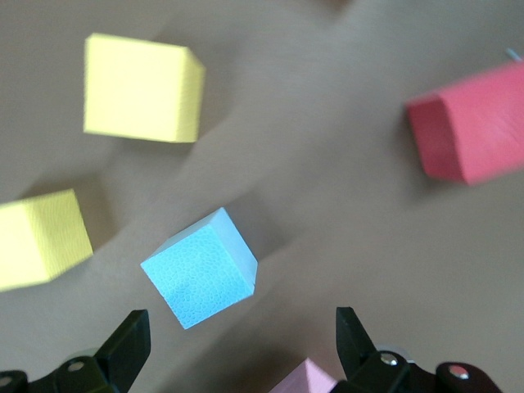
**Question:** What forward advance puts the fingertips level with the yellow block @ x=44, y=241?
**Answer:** The axial distance from the jaws to the yellow block @ x=44, y=241 is 7.3cm.

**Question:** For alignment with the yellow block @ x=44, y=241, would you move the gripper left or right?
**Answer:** From the hand's current position, the yellow block @ x=44, y=241 is to the left.

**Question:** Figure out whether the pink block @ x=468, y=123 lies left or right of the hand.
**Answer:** Aligning the TCP with the pink block @ x=468, y=123 requires a shift to the right.

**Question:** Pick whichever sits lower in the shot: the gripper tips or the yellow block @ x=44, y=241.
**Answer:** In the shot, the gripper tips appear lower than the yellow block @ x=44, y=241.

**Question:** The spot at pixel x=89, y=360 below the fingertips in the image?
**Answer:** Yes.

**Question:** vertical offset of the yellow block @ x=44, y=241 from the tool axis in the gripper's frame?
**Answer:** To bring the jaws onto the yellow block @ x=44, y=241 vertically in the wrist view, the gripper should travel 2.0cm up.

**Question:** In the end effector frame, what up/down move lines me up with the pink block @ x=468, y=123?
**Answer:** For the arm to point straight at the pink block @ x=468, y=123, its up/down shift in the gripper's own frame is 10.2cm up.

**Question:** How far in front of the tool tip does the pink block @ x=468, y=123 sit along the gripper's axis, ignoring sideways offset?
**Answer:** The approach depth from the fingertips to the pink block @ x=468, y=123 is about 4.5cm.

